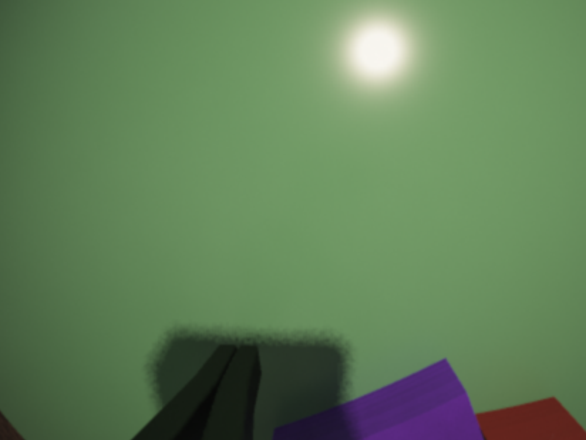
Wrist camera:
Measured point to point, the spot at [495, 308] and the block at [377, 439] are 0.071 m apart.
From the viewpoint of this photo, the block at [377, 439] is 0.095 m away.
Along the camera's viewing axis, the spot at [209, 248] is 0.119 m out.
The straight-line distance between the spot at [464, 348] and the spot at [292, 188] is 0.095 m.
